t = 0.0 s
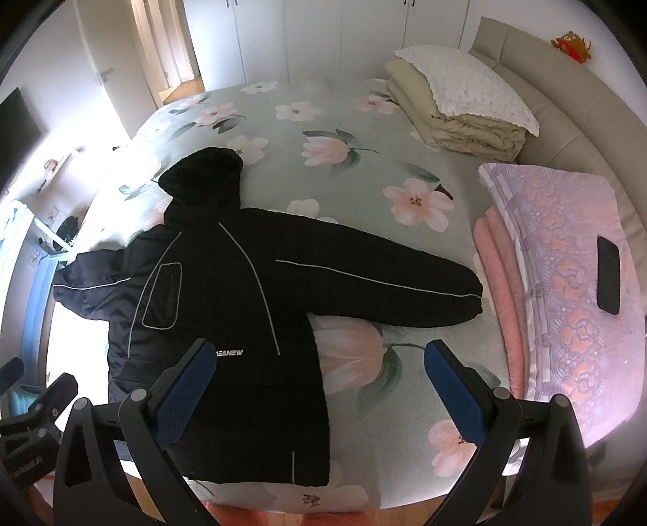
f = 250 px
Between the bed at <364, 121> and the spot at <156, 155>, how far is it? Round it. Roughly 83 centimetres.
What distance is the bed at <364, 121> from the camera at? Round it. It's about 80 centimetres away.
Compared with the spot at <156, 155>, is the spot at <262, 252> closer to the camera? yes
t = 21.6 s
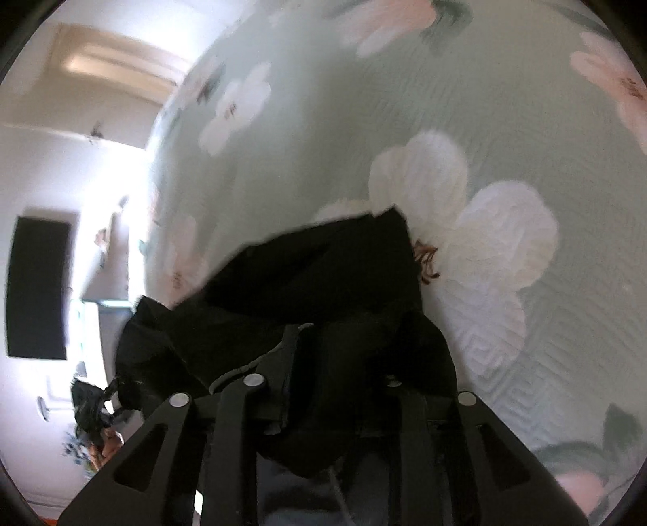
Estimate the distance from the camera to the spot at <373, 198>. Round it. Roughly 19 centimetres.
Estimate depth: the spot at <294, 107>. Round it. 26 centimetres or so.
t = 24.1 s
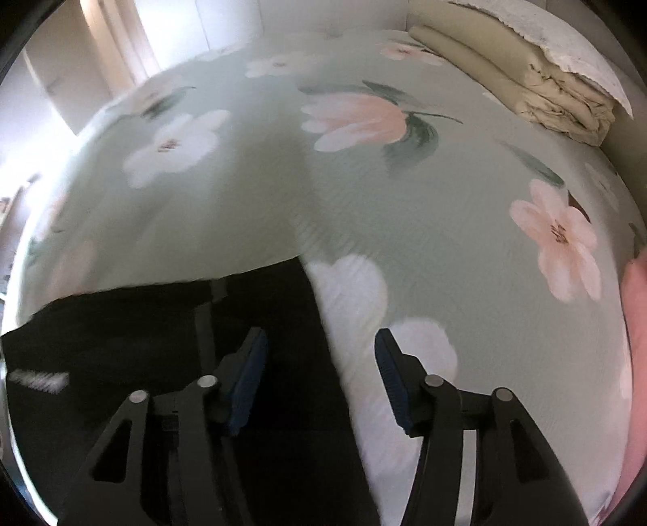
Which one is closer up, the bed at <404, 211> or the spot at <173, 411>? The spot at <173, 411> is closer to the camera.
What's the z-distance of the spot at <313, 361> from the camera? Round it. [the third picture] Maybe 18 centimetres.
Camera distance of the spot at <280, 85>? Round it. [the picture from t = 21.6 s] About 29 centimetres.
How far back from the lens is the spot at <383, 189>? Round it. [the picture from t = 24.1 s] 25 centimetres or so.
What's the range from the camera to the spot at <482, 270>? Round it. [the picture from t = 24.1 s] 21 centimetres.
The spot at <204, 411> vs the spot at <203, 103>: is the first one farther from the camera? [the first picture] no
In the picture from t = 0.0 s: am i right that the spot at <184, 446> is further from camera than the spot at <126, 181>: no
